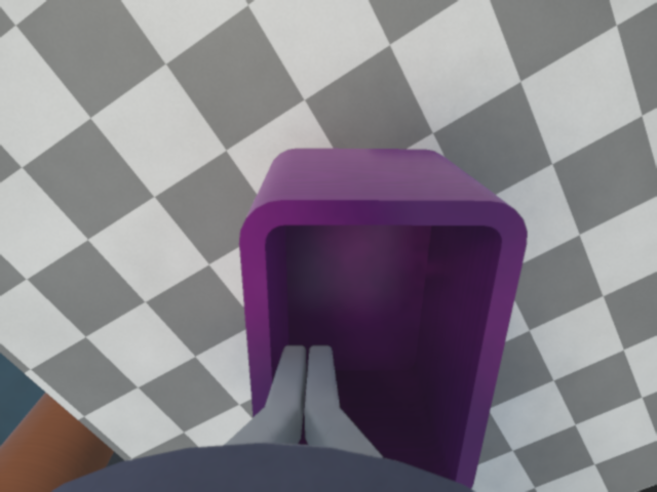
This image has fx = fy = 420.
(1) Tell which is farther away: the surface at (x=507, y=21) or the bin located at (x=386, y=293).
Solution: bin located at (x=386, y=293)
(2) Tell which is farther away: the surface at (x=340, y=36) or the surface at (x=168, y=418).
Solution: surface at (x=168, y=418)
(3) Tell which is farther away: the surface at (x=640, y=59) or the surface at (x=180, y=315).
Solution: surface at (x=180, y=315)
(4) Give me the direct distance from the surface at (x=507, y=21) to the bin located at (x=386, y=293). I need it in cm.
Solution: 10.8
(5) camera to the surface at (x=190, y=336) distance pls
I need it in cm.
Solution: 18.6
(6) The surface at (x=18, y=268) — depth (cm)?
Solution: 17.0
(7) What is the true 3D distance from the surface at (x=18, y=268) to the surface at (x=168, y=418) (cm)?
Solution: 9.6
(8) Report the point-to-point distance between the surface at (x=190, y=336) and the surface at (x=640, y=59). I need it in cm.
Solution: 20.3
